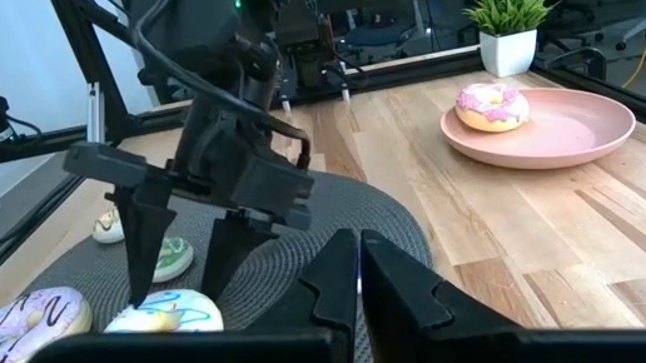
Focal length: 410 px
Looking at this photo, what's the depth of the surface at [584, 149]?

42.0 centimetres

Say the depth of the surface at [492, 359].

4.0 centimetres

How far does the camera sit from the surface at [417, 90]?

69.8 centimetres

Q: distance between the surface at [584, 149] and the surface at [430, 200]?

17.5 centimetres

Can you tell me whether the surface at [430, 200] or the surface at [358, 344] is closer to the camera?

the surface at [358, 344]

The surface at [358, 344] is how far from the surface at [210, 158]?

15.9 centimetres

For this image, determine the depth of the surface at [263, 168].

26.2 centimetres

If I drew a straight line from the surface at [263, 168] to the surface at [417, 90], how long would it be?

50.3 centimetres

